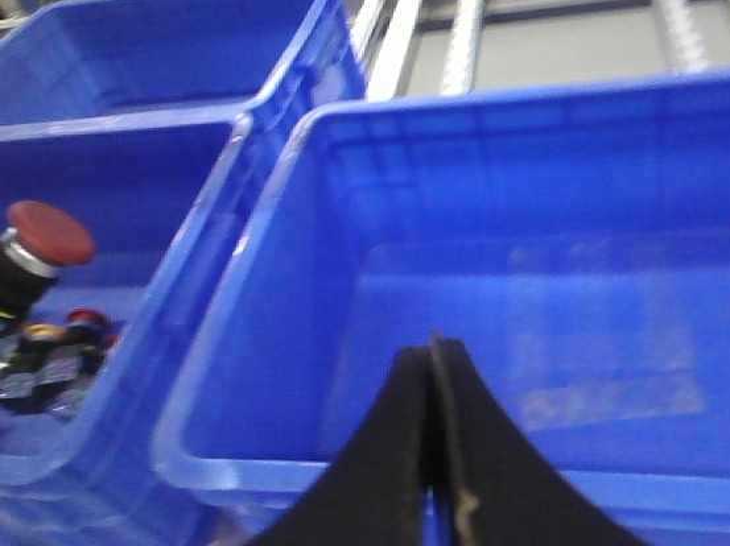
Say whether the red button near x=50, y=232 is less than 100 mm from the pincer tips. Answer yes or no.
no
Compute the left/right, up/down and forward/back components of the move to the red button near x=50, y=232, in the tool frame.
left 162 mm / down 35 mm / forward 161 mm
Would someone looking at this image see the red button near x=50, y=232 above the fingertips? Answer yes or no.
yes
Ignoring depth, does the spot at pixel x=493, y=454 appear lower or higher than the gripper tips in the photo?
lower
